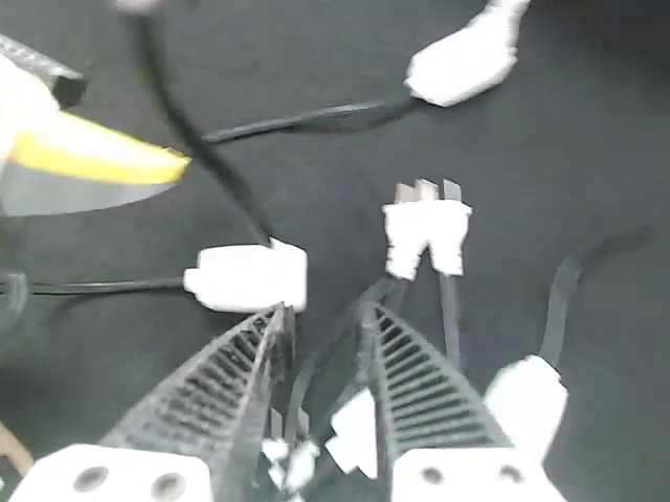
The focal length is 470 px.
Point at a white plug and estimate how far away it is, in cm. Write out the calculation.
Location: (426, 225)
Opposite edges: (386, 231), (467, 227)
Span in the image = sqrt((467 - 386)^2 + (231 - 227)^2) = 81 px
Actual span: about 4.4 cm
Depth = focal length * actual span / span in the image = 470 * 4.4 / 81 = 25.5 cm
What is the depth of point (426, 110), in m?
0.28
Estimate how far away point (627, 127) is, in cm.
28.2
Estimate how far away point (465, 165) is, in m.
0.27
